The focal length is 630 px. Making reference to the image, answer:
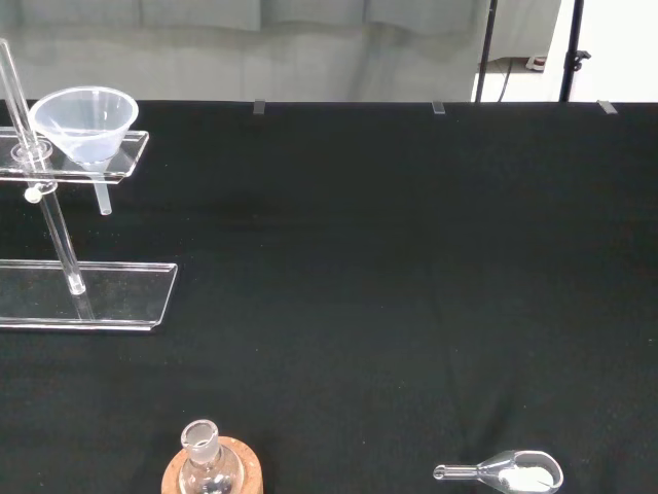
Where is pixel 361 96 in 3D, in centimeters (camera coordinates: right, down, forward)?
(6.9, -35.3, 146.0)

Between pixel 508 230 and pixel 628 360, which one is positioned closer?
pixel 628 360

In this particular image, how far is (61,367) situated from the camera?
62.3 centimetres

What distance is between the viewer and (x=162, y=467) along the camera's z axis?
54.4 cm

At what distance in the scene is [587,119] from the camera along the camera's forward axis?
3.399 ft

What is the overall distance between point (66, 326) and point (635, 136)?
0.867 meters

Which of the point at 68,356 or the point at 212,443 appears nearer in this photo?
the point at 212,443

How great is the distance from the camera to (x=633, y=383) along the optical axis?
2.049 ft

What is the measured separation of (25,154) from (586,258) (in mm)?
624

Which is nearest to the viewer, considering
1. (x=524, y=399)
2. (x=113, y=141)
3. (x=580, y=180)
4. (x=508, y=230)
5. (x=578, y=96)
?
(x=113, y=141)

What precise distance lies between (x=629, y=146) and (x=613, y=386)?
1.615 ft

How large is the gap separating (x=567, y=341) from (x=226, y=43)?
993 mm

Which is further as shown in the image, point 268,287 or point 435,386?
point 268,287

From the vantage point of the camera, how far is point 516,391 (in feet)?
2.015

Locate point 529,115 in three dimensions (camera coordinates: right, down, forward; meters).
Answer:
(0.327, -0.219, 1.044)

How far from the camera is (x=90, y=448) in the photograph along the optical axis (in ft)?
1.826

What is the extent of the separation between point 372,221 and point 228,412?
331 mm

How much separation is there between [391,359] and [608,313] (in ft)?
0.833

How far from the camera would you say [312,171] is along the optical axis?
2.964ft

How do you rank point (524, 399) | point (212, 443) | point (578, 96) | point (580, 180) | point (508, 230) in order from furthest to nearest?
point (578, 96)
point (580, 180)
point (508, 230)
point (524, 399)
point (212, 443)

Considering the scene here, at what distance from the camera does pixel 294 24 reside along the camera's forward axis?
1.339 m

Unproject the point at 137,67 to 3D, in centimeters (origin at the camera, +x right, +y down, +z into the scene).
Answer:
(-42.0, -39.0, 136.6)

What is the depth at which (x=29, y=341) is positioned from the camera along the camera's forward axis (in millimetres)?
648
